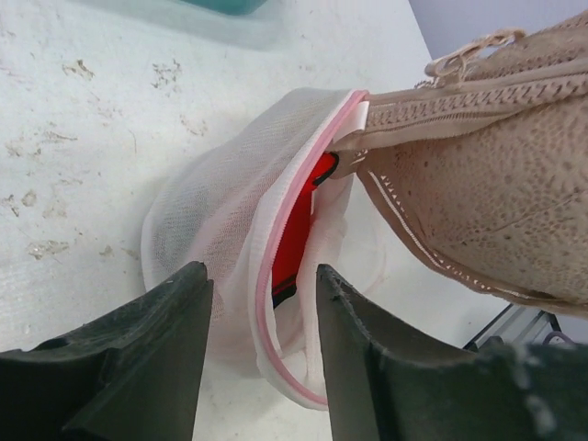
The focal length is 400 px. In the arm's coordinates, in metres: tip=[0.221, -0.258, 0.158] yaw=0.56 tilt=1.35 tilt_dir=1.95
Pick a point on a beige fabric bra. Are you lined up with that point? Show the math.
Beige fabric bra: pixel (504, 158)
Where the gripper would land, going straight down: (260, 270)
Gap right in the picture ≈ 0.071 m
Gap up in the picture ≈ 0.045 m
Picture right, in the arm's axes = (cos(yaw), sin(yaw)) = (cos(0.56), sin(0.56)) = (0.847, 0.531)
Picture up, in the arm's axes = (-sin(yaw), cos(yaw)) = (-0.531, 0.847)
Move = gap right · picture right + gap up · picture up = 0.071 · (0.847, 0.531) + 0.045 · (-0.531, 0.847) = (0.036, 0.076) m
Target = tip + move = (0.221, -0.258) + (0.036, 0.076) = (0.257, -0.182) m
Length of the move = √(0.036² + 0.076²) = 0.084 m
Lined up (within 0.02 m)? 0.084 ≥ 0.02, so no
